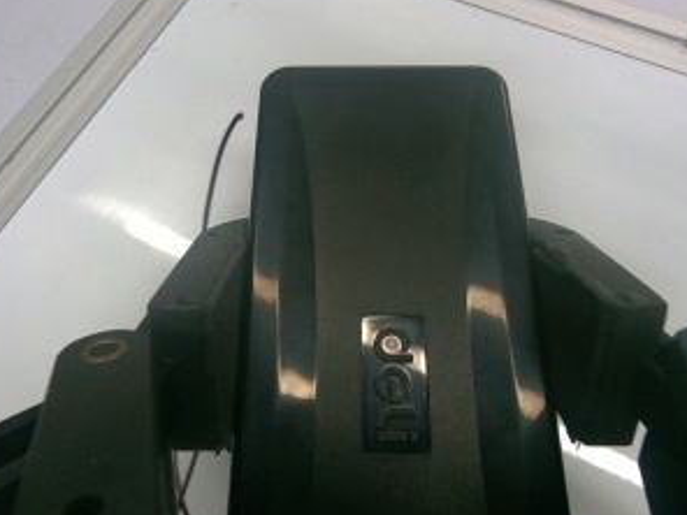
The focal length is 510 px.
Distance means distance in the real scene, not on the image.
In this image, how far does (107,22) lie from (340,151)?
0.100 m

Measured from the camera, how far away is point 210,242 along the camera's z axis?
0.295ft

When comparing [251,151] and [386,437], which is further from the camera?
[251,151]

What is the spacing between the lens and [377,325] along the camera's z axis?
0.260 ft

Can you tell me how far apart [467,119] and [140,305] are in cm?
8.2

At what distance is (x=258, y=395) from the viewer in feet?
0.252

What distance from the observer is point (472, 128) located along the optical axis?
90 millimetres

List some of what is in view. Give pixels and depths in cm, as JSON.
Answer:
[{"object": "glossy black eraser", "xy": [384, 288], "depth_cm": 8.1}]

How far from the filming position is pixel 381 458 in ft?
0.236

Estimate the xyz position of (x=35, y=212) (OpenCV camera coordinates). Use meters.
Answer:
(-0.076, -0.011, 0.125)

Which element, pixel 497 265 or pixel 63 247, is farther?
pixel 63 247

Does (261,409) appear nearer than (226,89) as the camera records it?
Yes

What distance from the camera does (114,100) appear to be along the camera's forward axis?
0.136 meters

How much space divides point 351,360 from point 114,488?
3.9cm

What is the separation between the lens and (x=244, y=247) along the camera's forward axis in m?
0.089

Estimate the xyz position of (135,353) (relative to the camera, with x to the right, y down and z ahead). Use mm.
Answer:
(-27, 13, 66)

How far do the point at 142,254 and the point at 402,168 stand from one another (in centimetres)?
6.9

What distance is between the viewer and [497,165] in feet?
0.291
